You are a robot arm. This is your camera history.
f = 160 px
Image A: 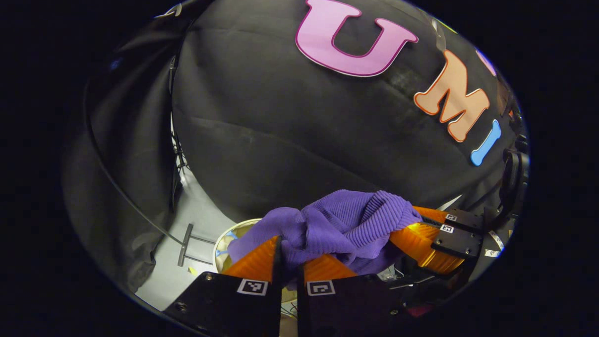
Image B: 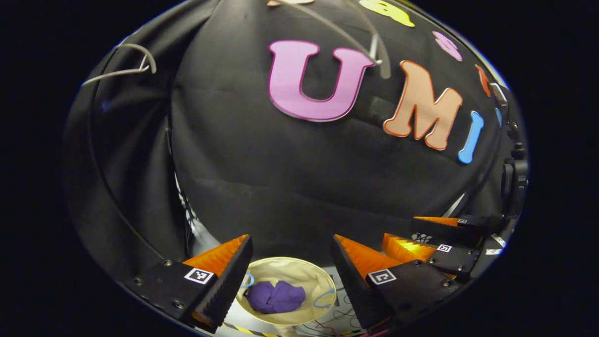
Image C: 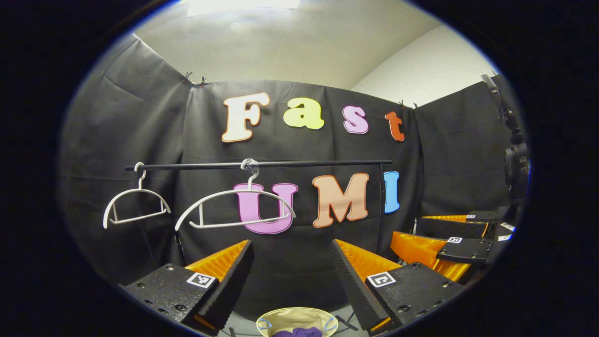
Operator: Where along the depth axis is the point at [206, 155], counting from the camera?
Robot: The point at [206, 155] sits about 0.693 meters away.
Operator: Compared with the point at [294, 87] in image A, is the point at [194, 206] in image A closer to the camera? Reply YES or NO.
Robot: NO.
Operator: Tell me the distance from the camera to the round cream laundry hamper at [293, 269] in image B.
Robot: Maybe 0.375 meters.
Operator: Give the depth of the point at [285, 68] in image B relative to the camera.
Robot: 0.358 meters or so.
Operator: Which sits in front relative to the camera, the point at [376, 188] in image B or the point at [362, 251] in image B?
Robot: Going with the point at [362, 251] in image B.
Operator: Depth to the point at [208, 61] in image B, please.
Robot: Somewhere near 0.331 meters.
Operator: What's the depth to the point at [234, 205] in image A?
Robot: It's 0.516 meters away.
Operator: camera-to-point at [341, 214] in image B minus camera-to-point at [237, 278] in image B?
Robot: By about 0.439 meters.
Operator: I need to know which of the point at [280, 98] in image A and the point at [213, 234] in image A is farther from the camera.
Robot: The more distant is the point at [213, 234] in image A.
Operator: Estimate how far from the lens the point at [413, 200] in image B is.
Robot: Roughly 0.516 meters.
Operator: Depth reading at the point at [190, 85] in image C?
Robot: Looks like 0.707 meters.
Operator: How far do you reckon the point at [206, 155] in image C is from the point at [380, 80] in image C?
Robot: I'd say 2.057 meters.
